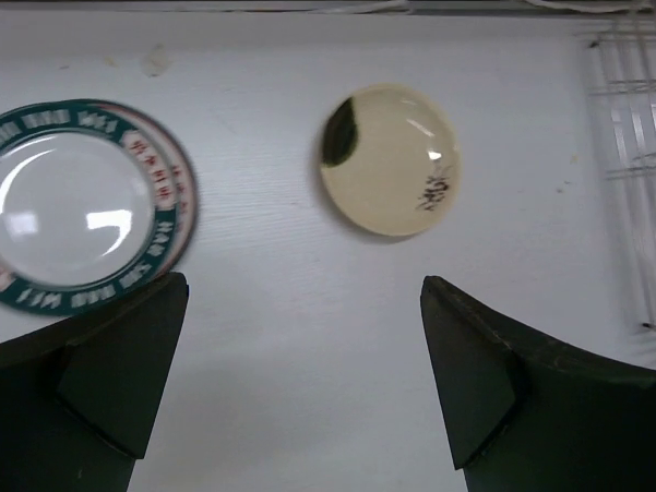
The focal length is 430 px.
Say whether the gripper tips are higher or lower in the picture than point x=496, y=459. The gripper tips are higher in the picture.
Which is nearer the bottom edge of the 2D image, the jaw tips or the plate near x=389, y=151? The jaw tips are nearer the bottom of the 2D image than the plate near x=389, y=151.
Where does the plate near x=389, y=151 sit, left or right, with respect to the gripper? Pretty sure it's right.
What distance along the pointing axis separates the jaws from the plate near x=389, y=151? I'd say 27.5 cm.
